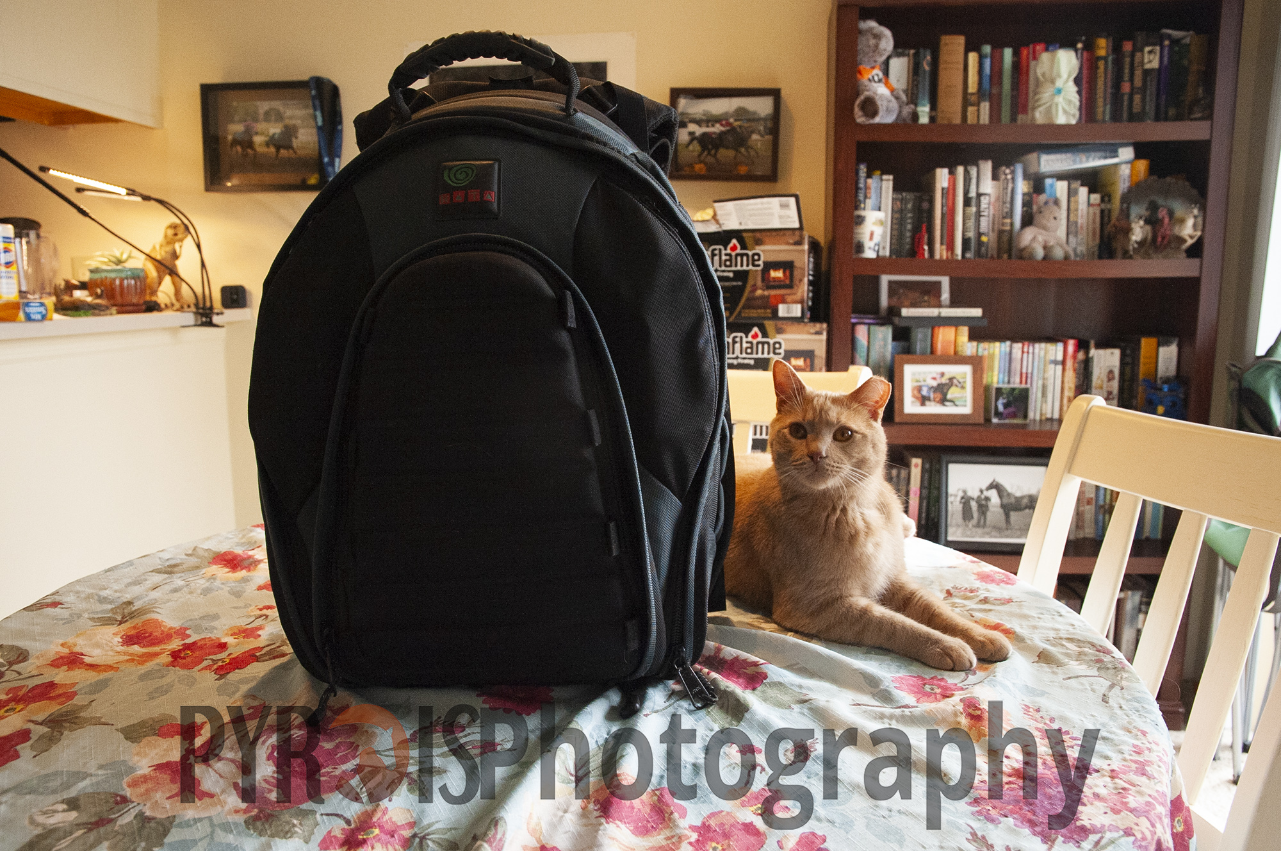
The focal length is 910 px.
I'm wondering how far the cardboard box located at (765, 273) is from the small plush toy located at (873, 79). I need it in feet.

It comes to 1.5 ft.

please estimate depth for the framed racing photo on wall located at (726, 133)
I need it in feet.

Close to 7.0 ft.

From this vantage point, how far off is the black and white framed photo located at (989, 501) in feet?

Somewhere near 6.6 ft.

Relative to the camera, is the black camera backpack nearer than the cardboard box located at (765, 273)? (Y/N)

Y

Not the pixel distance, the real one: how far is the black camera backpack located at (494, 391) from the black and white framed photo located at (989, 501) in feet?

Around 5.0 ft, point to point.

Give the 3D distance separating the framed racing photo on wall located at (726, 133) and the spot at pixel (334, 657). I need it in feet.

They're about 5.4 ft apart.

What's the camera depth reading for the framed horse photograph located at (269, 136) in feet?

Roughly 7.4 ft from the viewpoint.

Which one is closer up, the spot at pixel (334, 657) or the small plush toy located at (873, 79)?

The spot at pixel (334, 657) is in front.

